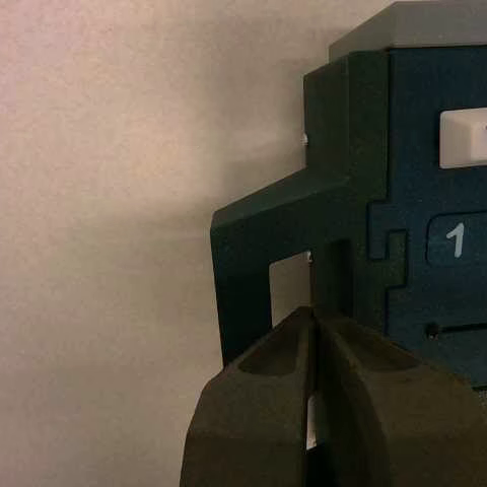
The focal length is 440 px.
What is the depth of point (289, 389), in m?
0.083
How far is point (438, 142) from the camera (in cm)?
11.1
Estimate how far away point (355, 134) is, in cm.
10.9
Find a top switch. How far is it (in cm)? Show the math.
Pixel: (482, 132)
Edges: (481, 107), (486, 164)
Apparent size = √((486 - 481)² + (164 - 107)²) = 57 px
Real size ≈ 1.4 cm
Distance from the camera = focal length · real size / apparent size = 440 · 1.4 / 57 = 10.8 cm
